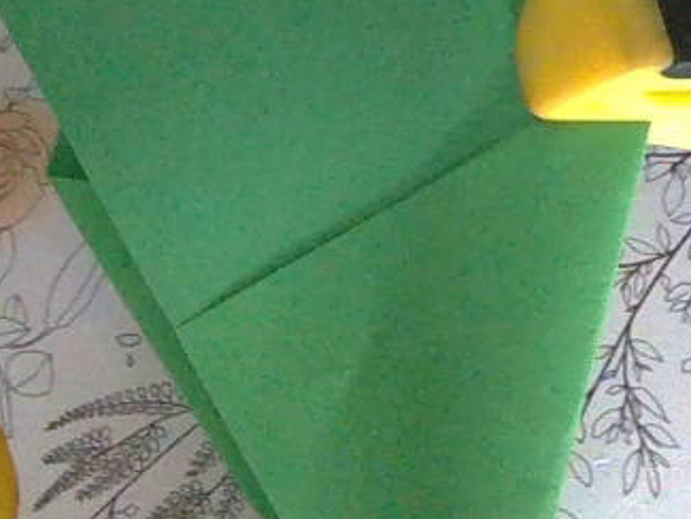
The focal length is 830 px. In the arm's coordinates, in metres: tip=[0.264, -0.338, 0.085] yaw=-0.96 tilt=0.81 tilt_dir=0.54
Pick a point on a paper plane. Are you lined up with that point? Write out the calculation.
Paper plane: pixel (341, 173)
Going straight down, the gripper lands at: (389, 454)
Offset right in the image ≈ -0.008 m
Offset up in the image ≈ 0.040 m
Image right, in the arm's axes = (cos(yaw), sin(yaw)) = (cos(-0.96), sin(-0.96)) = (0.574, -0.819)
Image up, in the arm's axes = (-sin(yaw), cos(yaw)) = (0.819, 0.574)
Move = offset right × image right + offset up × image up = -0.008 × (0.574, -0.819) + 0.040 × (0.819, 0.574) = (0.028, 0.030) m
New position = tip + move = (0.264, -0.338) + (0.028, 0.030) = (0.292, -0.308) m
Distance to move = √(0.028² + 0.030²) = 0.041 m
Lined up (within 0.02 m)? 0.041 ≥ 0.02, so no
